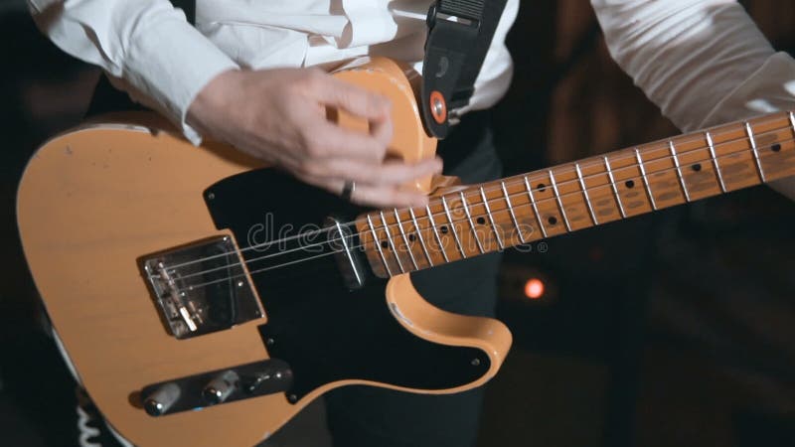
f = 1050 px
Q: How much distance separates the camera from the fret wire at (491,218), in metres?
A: 0.81
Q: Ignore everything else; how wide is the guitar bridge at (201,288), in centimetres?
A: 9
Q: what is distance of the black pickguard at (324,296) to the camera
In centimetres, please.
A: 89
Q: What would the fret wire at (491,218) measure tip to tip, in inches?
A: 2
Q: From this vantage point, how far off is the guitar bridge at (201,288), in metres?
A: 0.90
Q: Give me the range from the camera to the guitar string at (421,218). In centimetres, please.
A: 83
